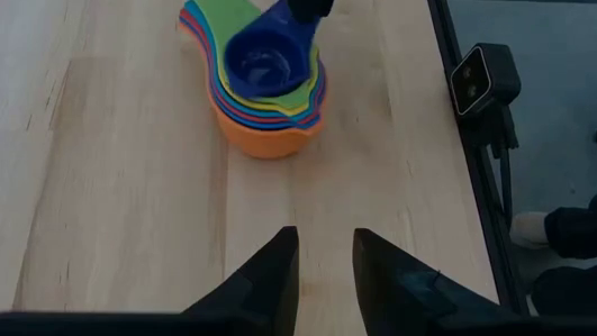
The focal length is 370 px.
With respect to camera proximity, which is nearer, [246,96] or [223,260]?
[246,96]

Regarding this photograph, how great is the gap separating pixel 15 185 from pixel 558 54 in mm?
1757

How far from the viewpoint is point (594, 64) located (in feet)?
4.681

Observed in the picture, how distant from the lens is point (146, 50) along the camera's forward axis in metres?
0.331

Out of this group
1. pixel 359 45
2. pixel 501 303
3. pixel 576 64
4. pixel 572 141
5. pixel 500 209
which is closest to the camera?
pixel 501 303

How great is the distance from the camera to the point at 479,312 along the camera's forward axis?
2.37 inches

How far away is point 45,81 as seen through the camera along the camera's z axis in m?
0.310

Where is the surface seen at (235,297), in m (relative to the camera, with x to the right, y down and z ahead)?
(-0.011, 0.023, 0.063)

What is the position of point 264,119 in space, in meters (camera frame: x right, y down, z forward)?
(-0.022, -0.031, 0.239)

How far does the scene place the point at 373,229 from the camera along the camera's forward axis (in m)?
0.275

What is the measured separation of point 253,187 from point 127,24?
7.93 inches

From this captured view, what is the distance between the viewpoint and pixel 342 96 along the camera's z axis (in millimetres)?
324

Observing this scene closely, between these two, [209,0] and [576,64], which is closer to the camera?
[209,0]

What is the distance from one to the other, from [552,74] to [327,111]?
1.464 m

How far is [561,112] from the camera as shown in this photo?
132.1 cm

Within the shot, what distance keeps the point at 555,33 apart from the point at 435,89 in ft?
5.056

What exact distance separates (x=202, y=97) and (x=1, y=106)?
0.162 meters

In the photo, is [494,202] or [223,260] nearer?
[223,260]

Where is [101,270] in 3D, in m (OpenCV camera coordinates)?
(-0.138, 0.072, 0.250)

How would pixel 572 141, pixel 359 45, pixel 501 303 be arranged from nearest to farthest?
pixel 501 303, pixel 359 45, pixel 572 141

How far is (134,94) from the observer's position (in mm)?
310

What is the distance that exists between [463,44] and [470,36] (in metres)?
0.055

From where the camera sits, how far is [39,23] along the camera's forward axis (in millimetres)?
335
